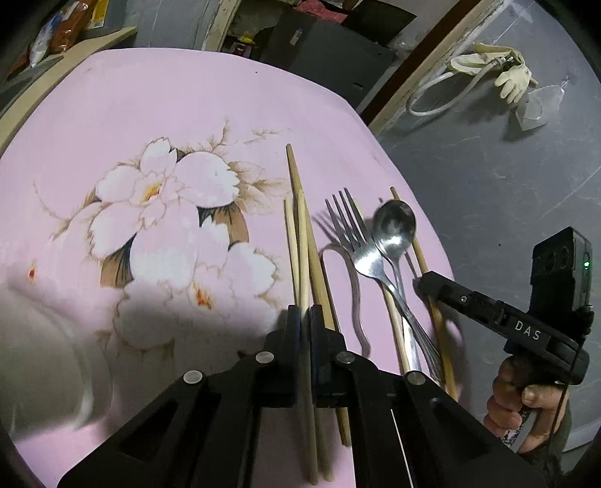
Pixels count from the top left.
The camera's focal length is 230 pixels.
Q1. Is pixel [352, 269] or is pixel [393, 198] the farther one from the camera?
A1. Pixel [393, 198].

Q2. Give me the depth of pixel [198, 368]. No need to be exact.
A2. 0.09 metres.

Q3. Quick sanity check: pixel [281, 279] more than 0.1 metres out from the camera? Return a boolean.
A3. True

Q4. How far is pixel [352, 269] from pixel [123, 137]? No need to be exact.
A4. 0.20 metres.

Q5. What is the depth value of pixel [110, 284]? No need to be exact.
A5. 0.09 metres.

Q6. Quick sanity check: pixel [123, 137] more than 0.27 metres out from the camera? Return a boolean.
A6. False

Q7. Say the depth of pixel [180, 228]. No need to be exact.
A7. 0.12 metres.

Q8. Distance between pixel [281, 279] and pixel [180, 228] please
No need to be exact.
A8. 0.07 metres.

